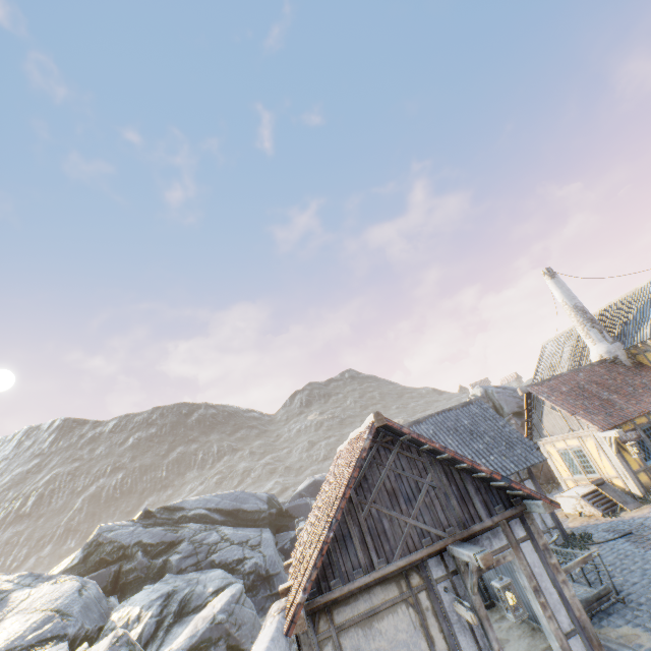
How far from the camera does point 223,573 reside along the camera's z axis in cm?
1581

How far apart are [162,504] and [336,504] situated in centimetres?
8200

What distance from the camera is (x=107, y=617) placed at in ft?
45.4

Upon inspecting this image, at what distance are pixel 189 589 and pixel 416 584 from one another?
1316 centimetres

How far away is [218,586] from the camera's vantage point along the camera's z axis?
1480cm

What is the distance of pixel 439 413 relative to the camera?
51.2ft

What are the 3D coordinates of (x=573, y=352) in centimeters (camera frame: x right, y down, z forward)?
(1723, 187, 2264)

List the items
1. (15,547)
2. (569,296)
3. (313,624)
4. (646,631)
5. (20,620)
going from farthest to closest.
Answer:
(15,547)
(569,296)
(20,620)
(646,631)
(313,624)

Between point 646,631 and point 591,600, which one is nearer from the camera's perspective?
point 646,631

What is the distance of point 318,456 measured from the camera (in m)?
73.5

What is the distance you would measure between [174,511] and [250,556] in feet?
26.3

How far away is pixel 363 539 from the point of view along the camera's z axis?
7059 millimetres

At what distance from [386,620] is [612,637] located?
5.27m

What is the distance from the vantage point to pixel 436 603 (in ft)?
22.5

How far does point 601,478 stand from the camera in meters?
14.9

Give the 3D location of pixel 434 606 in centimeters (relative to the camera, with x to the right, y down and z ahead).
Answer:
(229, 589, 682)

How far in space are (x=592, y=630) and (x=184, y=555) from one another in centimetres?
1961

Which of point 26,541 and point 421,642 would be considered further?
point 26,541

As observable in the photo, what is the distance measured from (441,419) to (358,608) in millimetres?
9896

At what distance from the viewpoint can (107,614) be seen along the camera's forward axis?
1403cm

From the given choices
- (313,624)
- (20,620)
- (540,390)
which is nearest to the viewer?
(313,624)

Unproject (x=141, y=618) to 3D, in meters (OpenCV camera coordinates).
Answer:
(-7.45, 11.90, 13.20)

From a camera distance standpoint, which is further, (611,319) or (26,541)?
(26,541)
